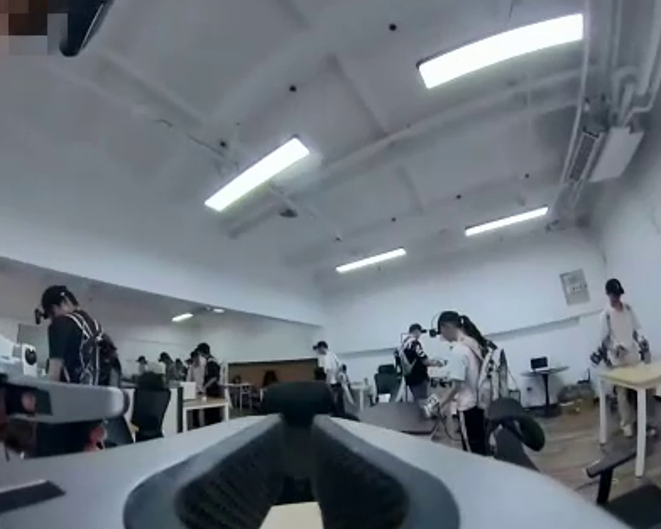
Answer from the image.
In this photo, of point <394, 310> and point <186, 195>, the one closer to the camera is point <186, 195>.
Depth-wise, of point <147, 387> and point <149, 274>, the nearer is point <147, 387>.
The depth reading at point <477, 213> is 432 cm.
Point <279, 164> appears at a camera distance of 215 cm.
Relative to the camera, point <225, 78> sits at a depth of 214 cm.
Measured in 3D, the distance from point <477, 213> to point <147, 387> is 562 cm.
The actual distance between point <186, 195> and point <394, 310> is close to 458 cm.
